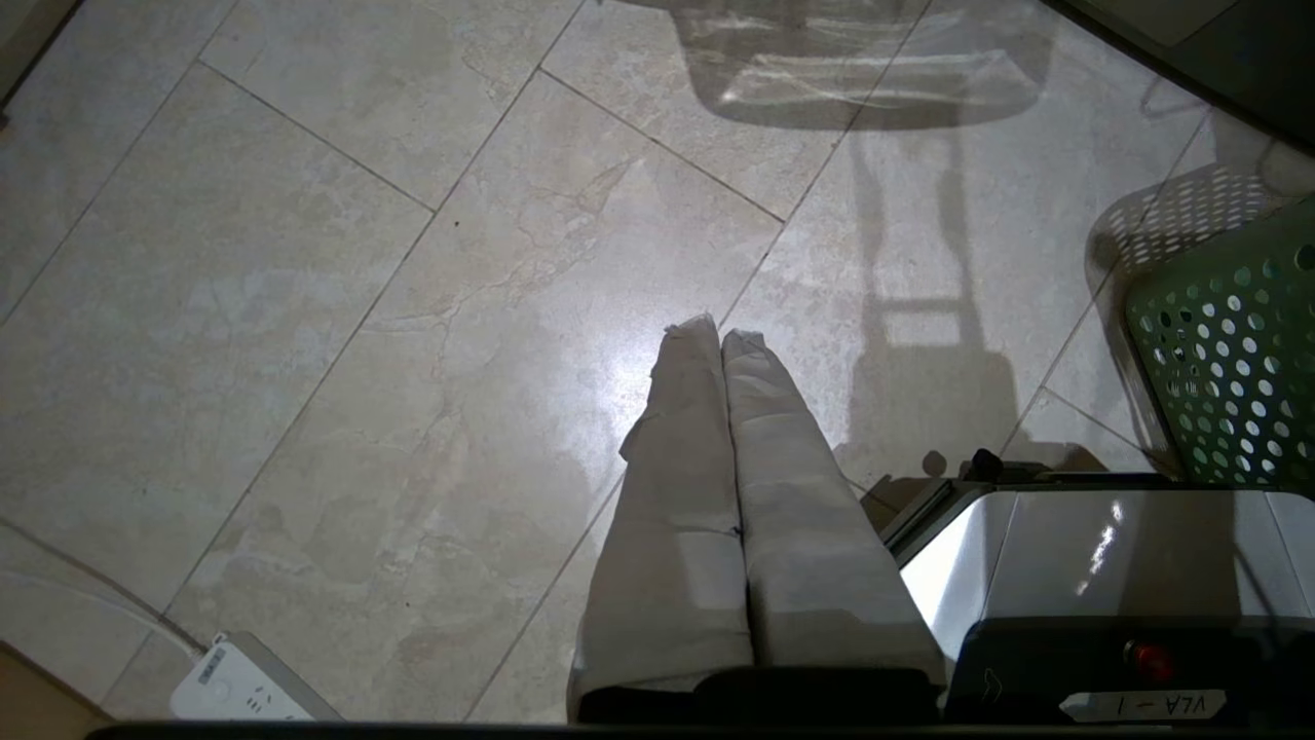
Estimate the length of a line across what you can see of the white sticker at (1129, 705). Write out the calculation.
Physical span ≈ 12.1 cm
Edges: (1059, 707), (1224, 704)
Span in the image = √((1224 − 1059)² + (707 − 704)²) = 165 px
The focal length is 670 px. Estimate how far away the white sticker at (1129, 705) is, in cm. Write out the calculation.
Distance from the camera = focal length × physical span / span in the image = 670 × 12.1 / 165 = 49.1 cm
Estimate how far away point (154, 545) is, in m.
0.74
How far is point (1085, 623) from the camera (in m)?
0.47
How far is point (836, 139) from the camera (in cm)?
76.7
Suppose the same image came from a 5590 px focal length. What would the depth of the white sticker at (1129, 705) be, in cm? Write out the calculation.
Distance from the camera = focal length × physical span / span in the image = 5590 × 12.1 / 165 = 409.9 cm
